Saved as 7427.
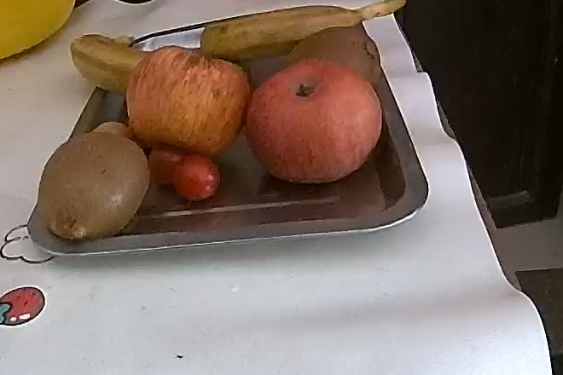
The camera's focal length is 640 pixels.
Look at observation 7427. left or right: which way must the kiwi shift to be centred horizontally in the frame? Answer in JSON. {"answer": "right"}
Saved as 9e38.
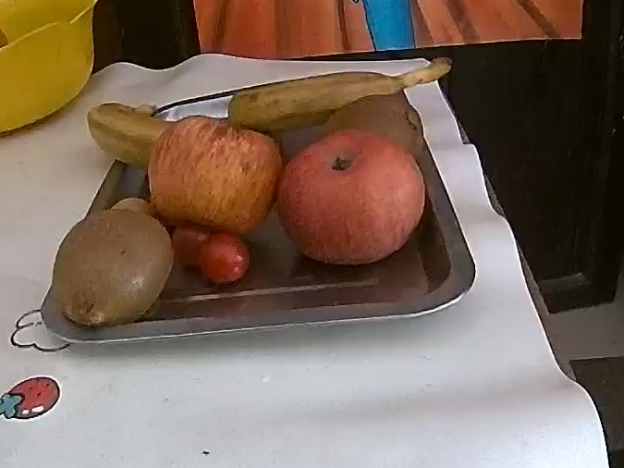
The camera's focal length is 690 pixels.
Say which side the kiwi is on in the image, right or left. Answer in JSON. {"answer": "left"}
